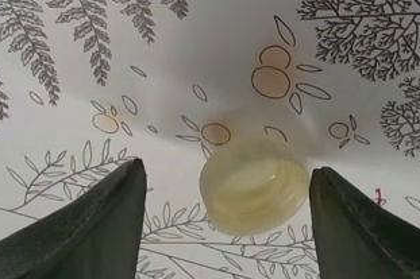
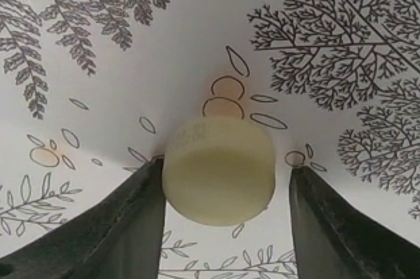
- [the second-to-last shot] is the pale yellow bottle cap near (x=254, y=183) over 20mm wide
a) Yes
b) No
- a
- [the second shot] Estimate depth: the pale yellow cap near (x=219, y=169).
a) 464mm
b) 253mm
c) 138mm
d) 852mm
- c
